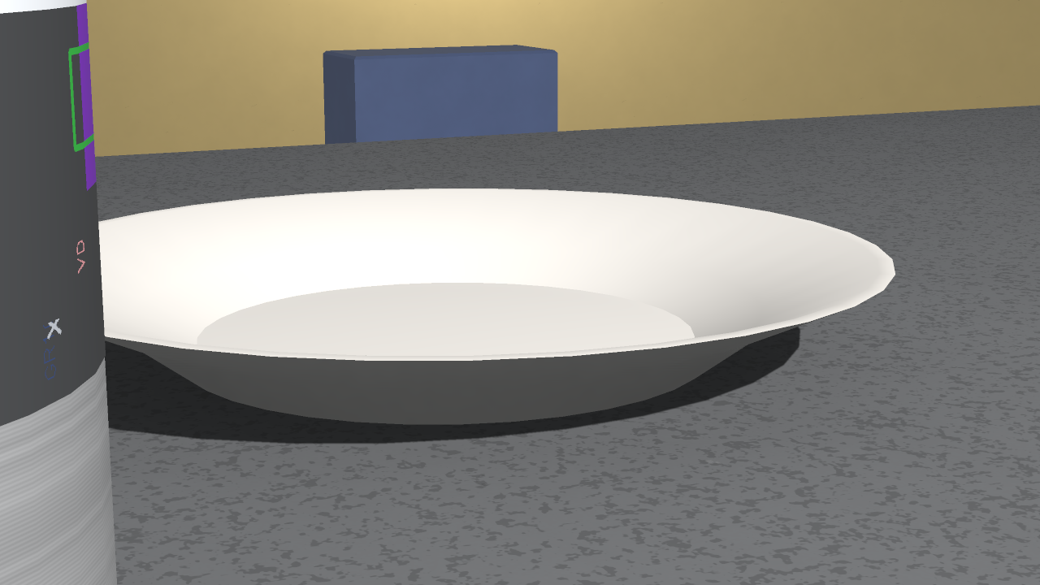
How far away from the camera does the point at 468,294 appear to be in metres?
0.383

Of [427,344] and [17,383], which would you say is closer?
[17,383]

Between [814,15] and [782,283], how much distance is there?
3221mm

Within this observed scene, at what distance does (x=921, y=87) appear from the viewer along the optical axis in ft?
11.575

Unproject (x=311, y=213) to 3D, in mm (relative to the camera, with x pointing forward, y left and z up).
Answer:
(413, 51, 19)

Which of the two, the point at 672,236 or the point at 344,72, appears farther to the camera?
the point at 344,72

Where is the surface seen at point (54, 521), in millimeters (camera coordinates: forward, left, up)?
(163, 45, -22)

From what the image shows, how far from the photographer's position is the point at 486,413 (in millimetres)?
292

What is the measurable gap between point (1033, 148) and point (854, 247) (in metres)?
0.352

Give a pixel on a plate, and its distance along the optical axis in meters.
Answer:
(465, 297), 0.380 meters

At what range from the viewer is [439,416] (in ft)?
0.959

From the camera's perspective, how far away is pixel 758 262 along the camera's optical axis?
369mm

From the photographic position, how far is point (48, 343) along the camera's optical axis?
16.0cm

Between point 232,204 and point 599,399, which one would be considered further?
point 232,204

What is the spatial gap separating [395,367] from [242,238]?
144mm

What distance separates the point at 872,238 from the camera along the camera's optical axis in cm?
47.6

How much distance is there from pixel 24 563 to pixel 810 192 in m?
0.430

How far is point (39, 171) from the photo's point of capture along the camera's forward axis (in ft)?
0.516
